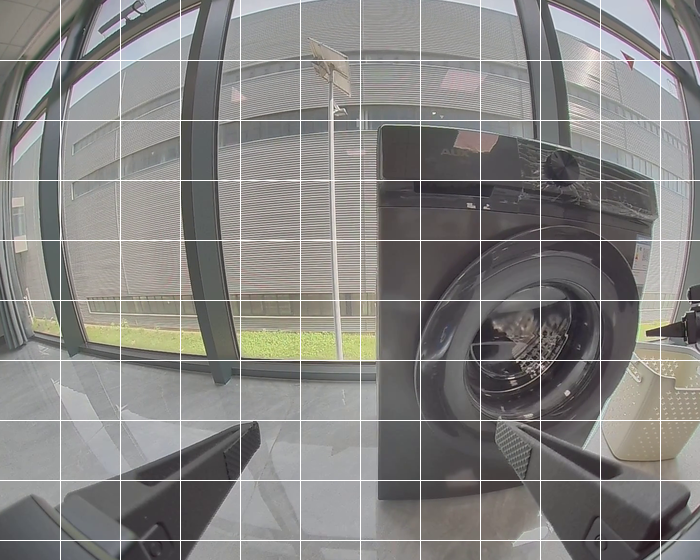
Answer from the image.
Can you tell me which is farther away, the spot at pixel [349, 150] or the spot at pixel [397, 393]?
The spot at pixel [349, 150]
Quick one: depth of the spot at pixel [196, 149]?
863 mm
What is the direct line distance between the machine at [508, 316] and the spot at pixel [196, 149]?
1172 mm
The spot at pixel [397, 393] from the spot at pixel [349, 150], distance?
890 mm
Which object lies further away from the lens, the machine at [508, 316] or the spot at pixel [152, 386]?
The spot at pixel [152, 386]
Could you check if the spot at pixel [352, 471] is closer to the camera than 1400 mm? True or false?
True
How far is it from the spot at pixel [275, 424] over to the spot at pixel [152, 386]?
744 mm
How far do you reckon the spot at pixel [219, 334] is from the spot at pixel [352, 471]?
807 mm
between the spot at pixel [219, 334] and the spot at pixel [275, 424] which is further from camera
The spot at pixel [219, 334]
